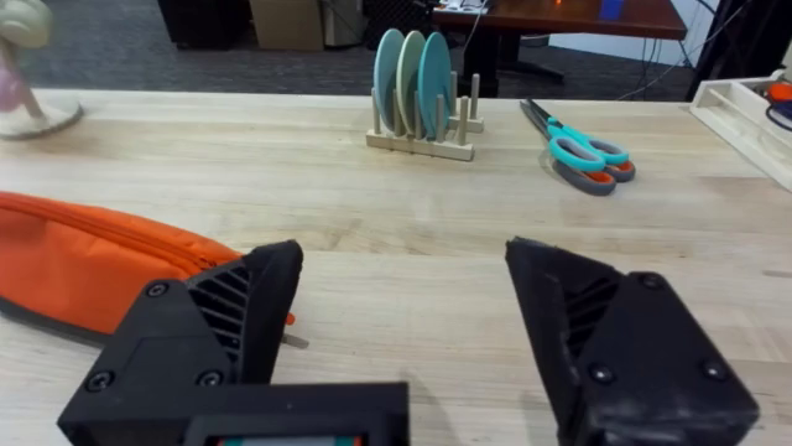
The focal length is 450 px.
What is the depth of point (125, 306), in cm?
30.4
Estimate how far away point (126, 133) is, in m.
0.57
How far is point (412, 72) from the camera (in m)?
0.48
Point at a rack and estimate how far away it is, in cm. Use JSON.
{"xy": [449, 146], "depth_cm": 50.8}
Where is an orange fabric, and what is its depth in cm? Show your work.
Position in the image: (83, 253)
Endpoints: (94, 329), (122, 213)
Size in pixels = sqrt((122 - 94)**2 + (329 - 213)**2) = 119 px
Actual size ~ 8.2 cm
Distance from the camera = focal length * actual size / size in pixels = 450 * 8.2 / 119 = 31.0 cm
